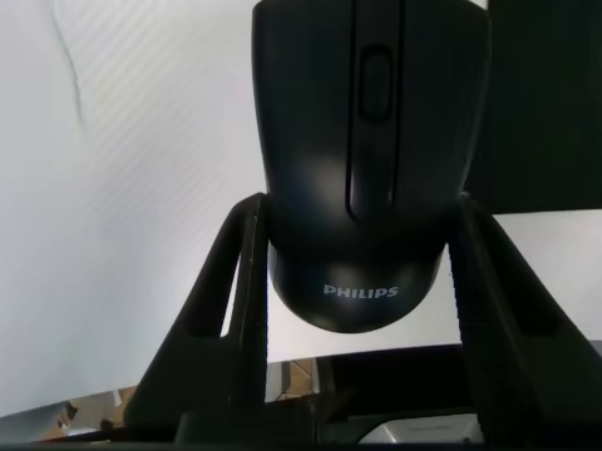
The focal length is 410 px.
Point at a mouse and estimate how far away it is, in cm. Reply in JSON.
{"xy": [371, 67], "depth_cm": 8.9}
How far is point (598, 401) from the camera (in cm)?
6.6
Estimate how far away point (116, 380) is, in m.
0.291
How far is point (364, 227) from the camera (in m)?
0.101
